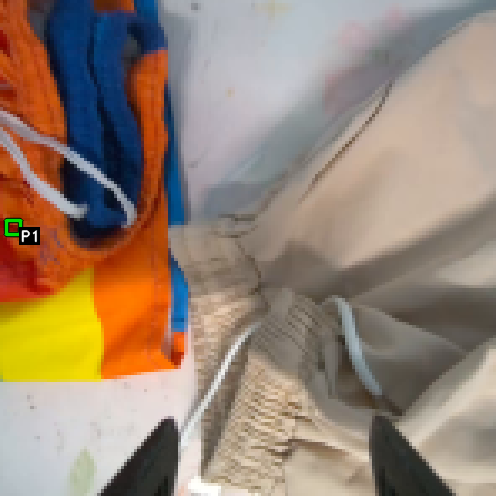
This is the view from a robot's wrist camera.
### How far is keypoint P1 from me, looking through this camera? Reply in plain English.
Depth: 167 mm.

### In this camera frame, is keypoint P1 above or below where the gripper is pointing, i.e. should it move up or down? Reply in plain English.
Head up to aim at keypoint P1.

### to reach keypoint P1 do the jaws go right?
No.

